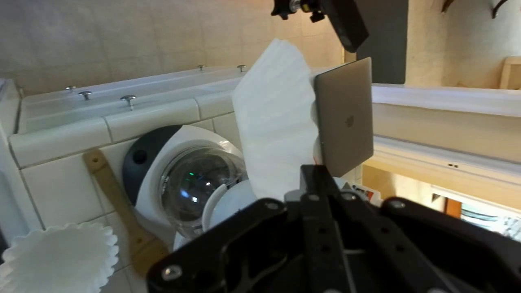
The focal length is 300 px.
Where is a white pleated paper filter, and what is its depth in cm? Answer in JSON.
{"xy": [60, 259], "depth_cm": 46.6}
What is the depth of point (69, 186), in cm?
46.0
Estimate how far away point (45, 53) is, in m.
1.09
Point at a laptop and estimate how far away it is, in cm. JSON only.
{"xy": [342, 84], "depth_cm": 79.0}
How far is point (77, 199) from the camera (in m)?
0.47
